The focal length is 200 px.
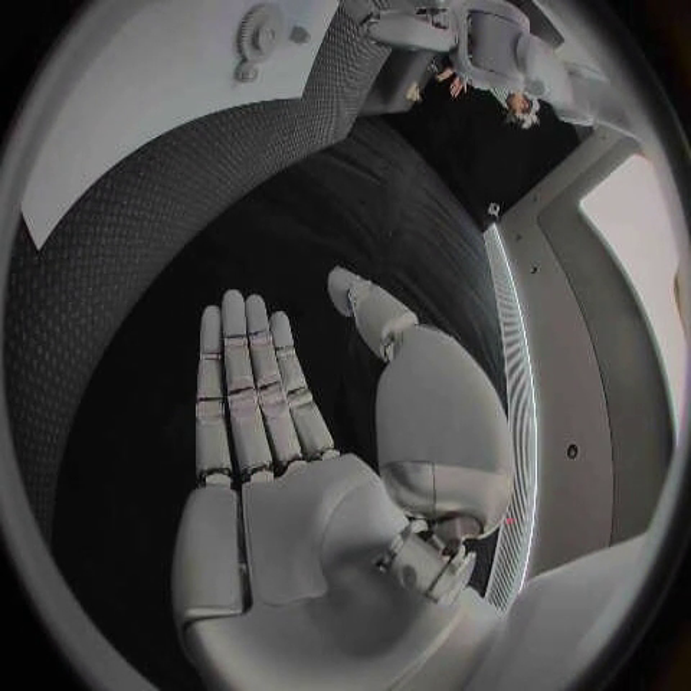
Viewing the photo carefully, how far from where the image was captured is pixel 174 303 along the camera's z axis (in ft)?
0.69

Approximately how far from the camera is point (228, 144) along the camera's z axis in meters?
0.18

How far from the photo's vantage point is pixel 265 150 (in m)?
0.27

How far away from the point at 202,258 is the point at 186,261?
2.6cm

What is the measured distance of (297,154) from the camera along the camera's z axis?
1.255 ft

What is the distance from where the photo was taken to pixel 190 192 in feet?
0.58

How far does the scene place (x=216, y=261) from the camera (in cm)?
26.2

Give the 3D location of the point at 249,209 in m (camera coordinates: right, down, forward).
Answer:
(-0.174, -0.209, 0.317)

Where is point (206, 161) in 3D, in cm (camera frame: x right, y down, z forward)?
(-17.0, -18.6, 16.9)

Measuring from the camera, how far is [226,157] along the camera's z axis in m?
0.20

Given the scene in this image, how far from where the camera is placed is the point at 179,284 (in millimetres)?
217

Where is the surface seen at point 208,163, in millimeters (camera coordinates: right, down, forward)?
(-170, -187, 173)

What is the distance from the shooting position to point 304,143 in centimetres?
37.0
